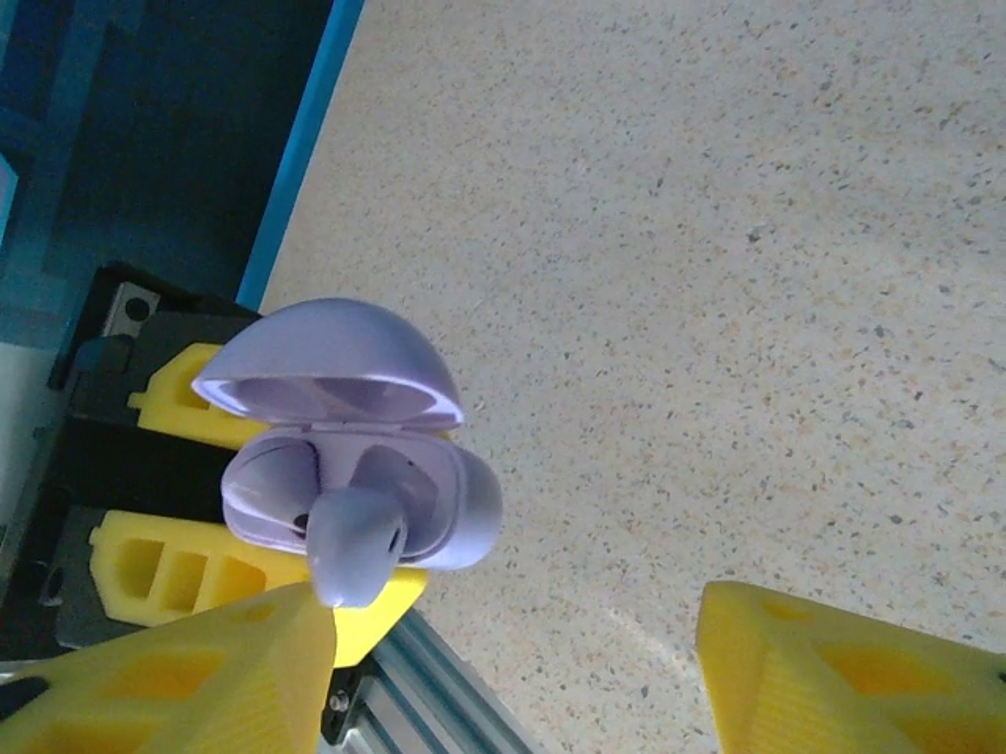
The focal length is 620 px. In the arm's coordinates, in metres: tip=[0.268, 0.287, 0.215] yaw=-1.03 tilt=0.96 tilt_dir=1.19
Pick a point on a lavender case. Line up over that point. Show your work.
Lavender case: at (354, 486)
Where the gripper would land: (847, 564)
Gap right in the image ≈ -0.019 m
Gap up in the image ≈ 0.019 m
Image right, in the arm's axes = (cos(yaw), sin(yaw)) = (cos(-1.03), sin(-1.03)) = (0.515, -0.857)
Image up, in the arm's axes = (-sin(yaw), cos(yaw)) = (0.857, 0.515)
Move = gap right × image right + gap up × image up = -0.019 × (0.515, -0.857) + 0.019 × (0.857, 0.515) = (0.006, 0.026) m
New position = tip + move = (0.268, 0.287) + (0.006, 0.026) = (0.274, 0.313) m
Distance to move = √(0.006² + 0.026²) = 0.027 m
Lined up to begin with (within 0.02 m)? 0.027 ≥ 0.02, so no
